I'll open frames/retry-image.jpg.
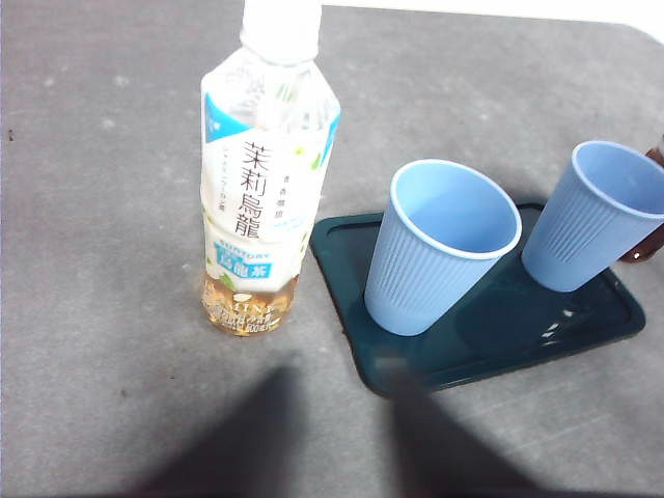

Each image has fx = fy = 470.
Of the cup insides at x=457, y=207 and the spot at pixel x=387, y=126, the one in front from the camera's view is the cup insides at x=457, y=207.
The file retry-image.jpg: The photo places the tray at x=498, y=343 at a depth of 36.2 centimetres.
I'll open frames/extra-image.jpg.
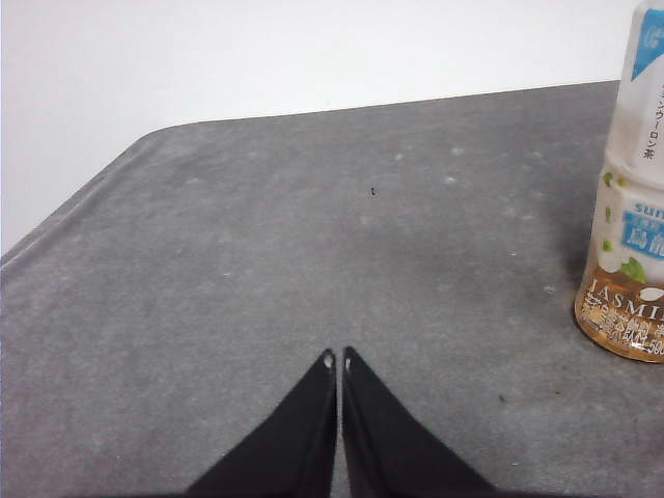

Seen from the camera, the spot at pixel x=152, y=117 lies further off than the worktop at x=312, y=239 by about 30.7 centimetres.
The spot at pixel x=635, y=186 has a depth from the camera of 19.1 centimetres.
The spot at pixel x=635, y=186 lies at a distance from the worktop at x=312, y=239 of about 25.2 centimetres.
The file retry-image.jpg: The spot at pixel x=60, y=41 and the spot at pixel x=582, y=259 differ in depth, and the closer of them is the spot at pixel x=582, y=259.
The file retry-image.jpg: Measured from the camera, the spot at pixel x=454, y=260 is 26.5 centimetres away.
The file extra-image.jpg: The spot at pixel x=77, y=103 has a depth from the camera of 69.7 centimetres.
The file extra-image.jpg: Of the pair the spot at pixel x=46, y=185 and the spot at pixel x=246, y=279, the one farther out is the spot at pixel x=46, y=185.
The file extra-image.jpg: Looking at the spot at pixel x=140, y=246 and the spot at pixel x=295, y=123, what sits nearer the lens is the spot at pixel x=140, y=246.
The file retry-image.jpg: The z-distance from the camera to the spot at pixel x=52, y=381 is 27.7 centimetres.
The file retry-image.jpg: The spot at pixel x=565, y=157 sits 56.4 centimetres from the camera.
